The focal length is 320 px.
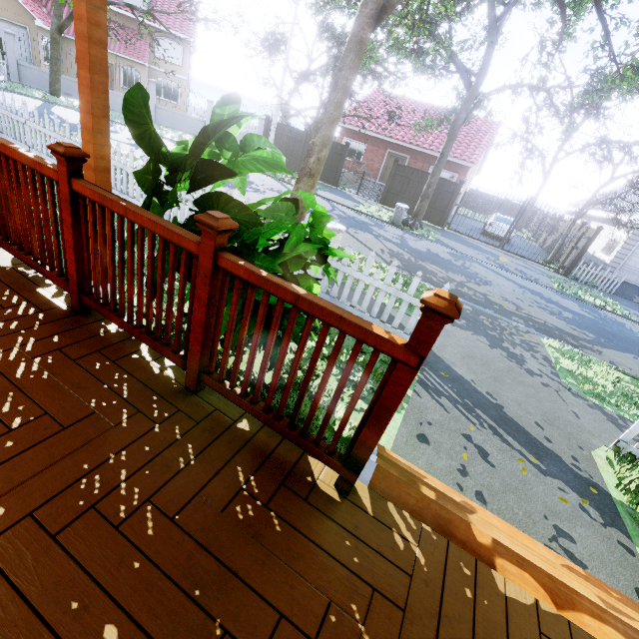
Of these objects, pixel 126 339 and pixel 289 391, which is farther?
pixel 126 339

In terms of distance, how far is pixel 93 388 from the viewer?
179 cm

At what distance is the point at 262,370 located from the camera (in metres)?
1.67

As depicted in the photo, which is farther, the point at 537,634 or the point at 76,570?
the point at 537,634

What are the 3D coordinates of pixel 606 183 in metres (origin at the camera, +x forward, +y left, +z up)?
(16.38, -14.71, 6.98)

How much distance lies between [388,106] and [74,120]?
20.8 m

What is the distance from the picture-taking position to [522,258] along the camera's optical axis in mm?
17531

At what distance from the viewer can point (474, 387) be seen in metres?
4.64

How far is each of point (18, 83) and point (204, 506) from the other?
29.3 m

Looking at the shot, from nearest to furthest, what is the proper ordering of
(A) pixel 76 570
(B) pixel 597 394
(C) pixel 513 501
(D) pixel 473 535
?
(A) pixel 76 570 → (D) pixel 473 535 → (C) pixel 513 501 → (B) pixel 597 394

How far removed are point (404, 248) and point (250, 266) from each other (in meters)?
11.2

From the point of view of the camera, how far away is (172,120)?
893 inches

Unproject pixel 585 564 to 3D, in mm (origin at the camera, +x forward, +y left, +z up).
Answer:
(2623, -2185, -2012)

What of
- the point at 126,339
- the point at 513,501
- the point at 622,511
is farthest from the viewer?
the point at 622,511

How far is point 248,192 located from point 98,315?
36.6 ft

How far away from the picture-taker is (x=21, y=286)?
2.35 metres

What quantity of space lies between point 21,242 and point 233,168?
1.74 meters

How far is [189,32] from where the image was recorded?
27.7 meters

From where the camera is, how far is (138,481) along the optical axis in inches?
56.9

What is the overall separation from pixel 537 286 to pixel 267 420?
48.1ft

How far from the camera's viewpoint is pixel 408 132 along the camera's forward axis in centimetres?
2278

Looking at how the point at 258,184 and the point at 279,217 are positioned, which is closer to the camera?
the point at 279,217

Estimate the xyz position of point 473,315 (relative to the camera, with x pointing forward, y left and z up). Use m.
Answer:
(7.63, -3.68, 0.11)
